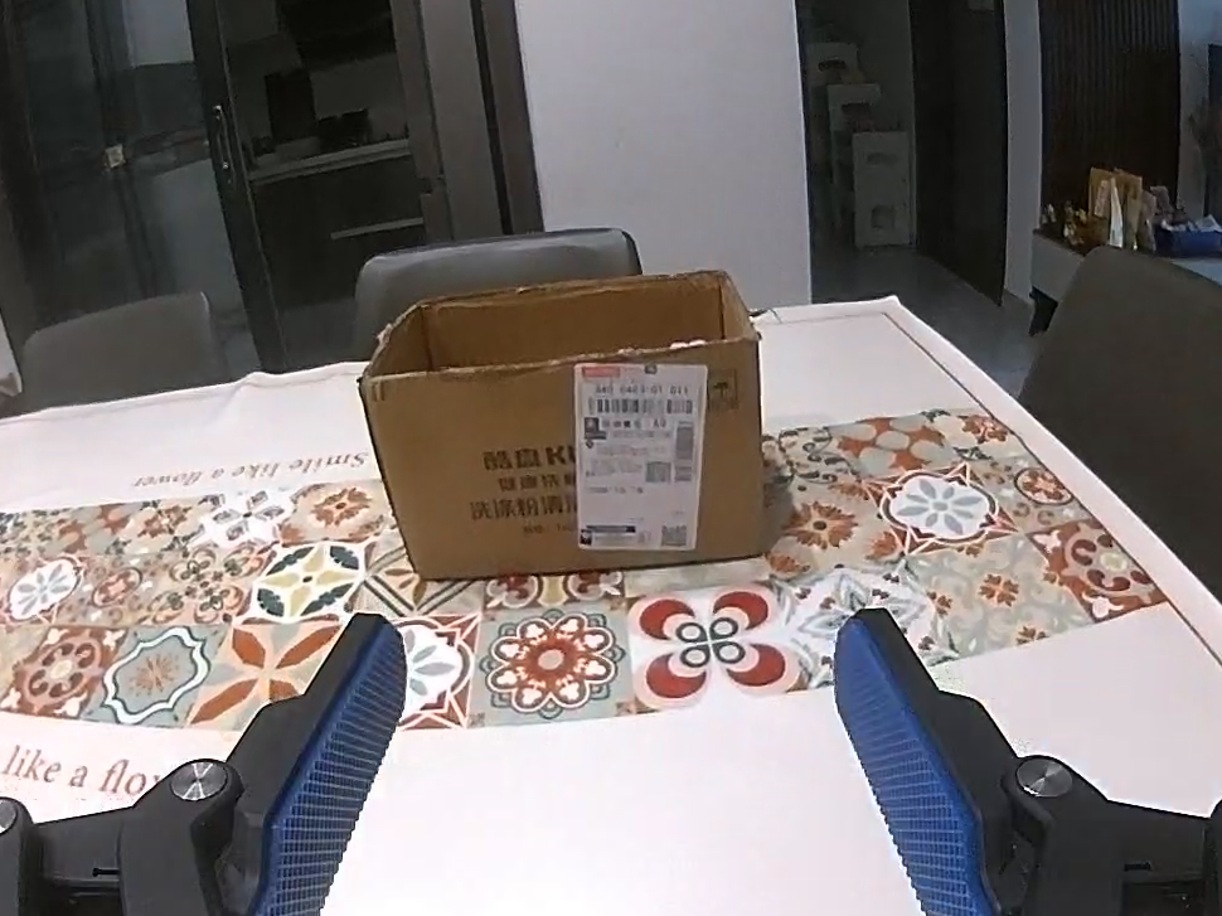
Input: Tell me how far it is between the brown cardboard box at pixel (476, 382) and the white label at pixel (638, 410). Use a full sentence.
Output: Between the brown cardboard box at pixel (476, 382) and the white label at pixel (638, 410), the distance is 3.6in.
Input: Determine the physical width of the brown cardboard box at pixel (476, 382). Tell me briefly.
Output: The brown cardboard box at pixel (476, 382) measures 9.0in across.
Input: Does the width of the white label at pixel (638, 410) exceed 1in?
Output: yes
